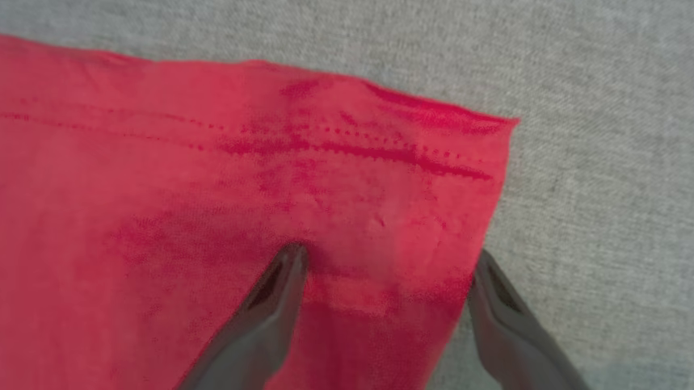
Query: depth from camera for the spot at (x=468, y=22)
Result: 11.3cm
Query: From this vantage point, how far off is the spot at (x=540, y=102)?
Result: 11.1cm
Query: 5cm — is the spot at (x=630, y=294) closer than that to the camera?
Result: no
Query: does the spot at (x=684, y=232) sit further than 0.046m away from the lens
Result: yes
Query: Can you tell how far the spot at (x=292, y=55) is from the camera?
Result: 10.5cm
